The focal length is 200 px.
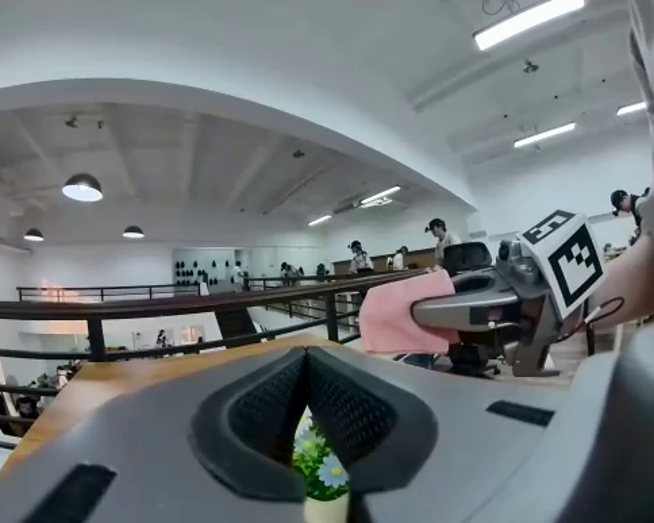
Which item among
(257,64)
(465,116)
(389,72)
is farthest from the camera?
(465,116)

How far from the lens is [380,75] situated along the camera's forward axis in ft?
6.63

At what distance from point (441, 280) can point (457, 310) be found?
0.153ft

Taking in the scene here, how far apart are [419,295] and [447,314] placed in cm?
4.0

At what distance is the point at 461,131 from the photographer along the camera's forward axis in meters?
2.96

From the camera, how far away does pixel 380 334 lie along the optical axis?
23.1cm

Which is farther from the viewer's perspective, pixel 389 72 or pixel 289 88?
pixel 389 72

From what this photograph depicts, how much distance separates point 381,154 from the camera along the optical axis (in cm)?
178.3

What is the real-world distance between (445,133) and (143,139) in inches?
207.35

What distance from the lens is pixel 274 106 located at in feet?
3.51

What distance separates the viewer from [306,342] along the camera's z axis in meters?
0.86

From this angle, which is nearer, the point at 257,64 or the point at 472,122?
the point at 257,64

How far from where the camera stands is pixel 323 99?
1.39 metres

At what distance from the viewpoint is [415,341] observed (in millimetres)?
216

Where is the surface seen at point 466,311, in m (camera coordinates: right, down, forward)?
(0.131, 0.047, 0.173)

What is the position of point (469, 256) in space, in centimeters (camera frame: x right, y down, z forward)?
(91.0, -2.4, 118.5)

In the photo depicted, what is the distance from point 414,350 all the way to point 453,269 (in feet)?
4.09

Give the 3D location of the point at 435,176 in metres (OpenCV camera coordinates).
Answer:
(1.541, -1.164, 2.578)

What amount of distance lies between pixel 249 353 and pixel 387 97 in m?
3.01

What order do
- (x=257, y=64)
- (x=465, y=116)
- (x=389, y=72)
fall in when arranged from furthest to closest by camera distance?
1. (x=465, y=116)
2. (x=389, y=72)
3. (x=257, y=64)

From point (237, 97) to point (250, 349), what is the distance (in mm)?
1346

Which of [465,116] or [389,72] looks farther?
[465,116]

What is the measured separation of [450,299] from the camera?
7.52 inches
